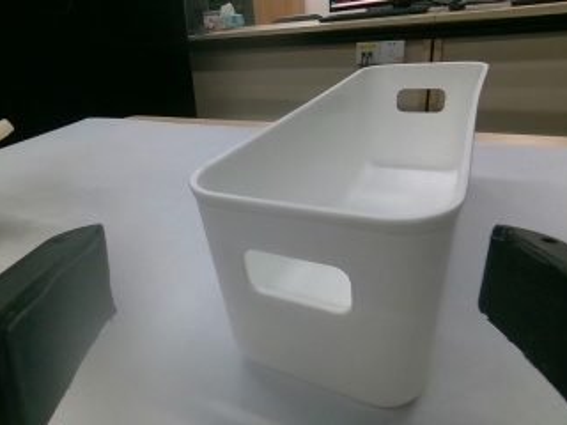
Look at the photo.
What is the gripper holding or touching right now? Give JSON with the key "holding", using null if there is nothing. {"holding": null}
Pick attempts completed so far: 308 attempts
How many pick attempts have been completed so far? So far, 308 pick attempts have been completed.
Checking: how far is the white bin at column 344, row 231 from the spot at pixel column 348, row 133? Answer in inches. ~8.5 inches
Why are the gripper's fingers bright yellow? They aren't yellow; they're black.
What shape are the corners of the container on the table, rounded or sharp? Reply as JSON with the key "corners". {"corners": "rounded"}
